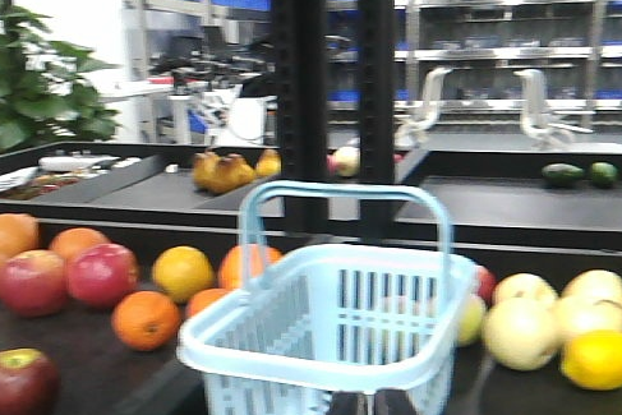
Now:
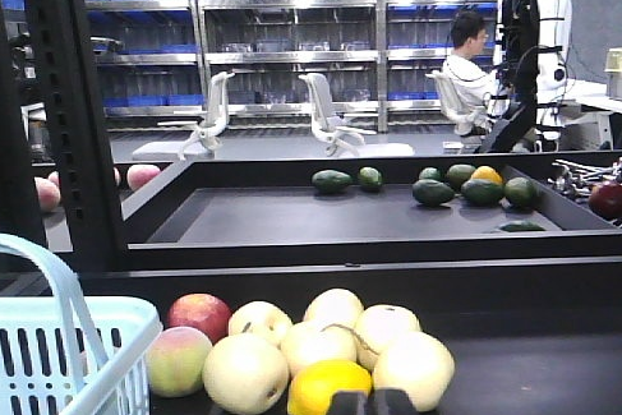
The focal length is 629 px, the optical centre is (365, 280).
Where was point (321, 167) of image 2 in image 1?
[552, 160]
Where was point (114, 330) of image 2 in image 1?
[432, 280]
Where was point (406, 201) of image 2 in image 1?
out of view
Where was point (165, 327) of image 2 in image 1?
hidden
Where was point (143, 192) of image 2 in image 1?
hidden
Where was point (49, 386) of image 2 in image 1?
[370, 319]
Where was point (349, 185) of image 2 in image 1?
[580, 180]
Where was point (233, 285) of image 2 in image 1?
[492, 259]
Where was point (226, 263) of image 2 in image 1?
[480, 241]
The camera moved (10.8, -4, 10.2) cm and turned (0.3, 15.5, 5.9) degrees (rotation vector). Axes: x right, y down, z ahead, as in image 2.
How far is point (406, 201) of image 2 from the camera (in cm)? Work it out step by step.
Same point in image 1: out of view, so can't triangulate
Depth by eye ≈ 147.3 cm
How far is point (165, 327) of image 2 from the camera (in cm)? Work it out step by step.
Same point in image 1: hidden, so can't triangulate
Depth by eye ≈ 86.7 cm
